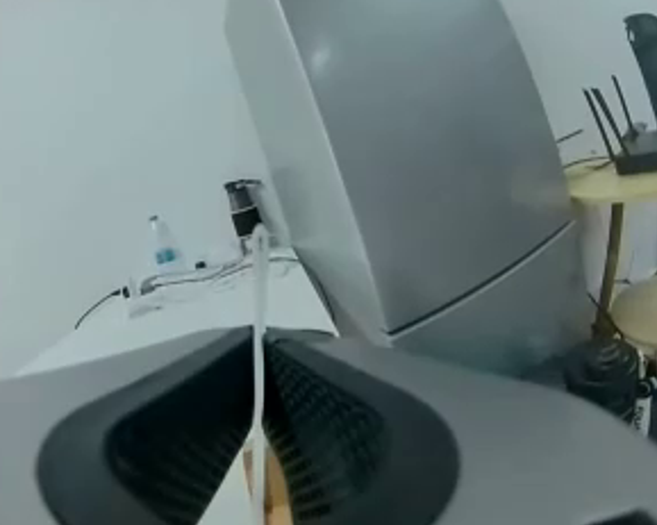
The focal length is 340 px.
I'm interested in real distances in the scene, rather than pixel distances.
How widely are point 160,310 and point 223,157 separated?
554 mm

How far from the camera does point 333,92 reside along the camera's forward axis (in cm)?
47.7

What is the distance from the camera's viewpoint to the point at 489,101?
0.58 metres

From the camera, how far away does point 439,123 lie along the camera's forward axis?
0.55 meters

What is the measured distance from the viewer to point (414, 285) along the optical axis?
57.1 cm

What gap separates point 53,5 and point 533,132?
1660mm

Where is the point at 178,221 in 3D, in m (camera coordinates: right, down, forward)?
(-0.503, -0.122, 1.086)

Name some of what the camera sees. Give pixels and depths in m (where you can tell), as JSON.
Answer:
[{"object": "tall grey cabinet", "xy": [417, 110], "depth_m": 0.529}, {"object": "card", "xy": [258, 292]}]

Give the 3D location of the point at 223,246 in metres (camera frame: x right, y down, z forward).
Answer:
(-0.348, -0.045, 1.128)

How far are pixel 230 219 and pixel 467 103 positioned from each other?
2.660 ft

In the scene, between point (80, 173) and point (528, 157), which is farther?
point (80, 173)

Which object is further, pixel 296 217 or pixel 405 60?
pixel 296 217

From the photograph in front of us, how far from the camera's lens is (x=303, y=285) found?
0.67 meters

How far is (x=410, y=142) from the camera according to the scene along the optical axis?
53.2 cm

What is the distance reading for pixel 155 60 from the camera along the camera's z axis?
946mm

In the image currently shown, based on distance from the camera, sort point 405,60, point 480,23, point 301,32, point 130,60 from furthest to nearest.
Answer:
point 130,60 → point 480,23 → point 405,60 → point 301,32

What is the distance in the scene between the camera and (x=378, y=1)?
1.571 feet

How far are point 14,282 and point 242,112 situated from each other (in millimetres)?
1115
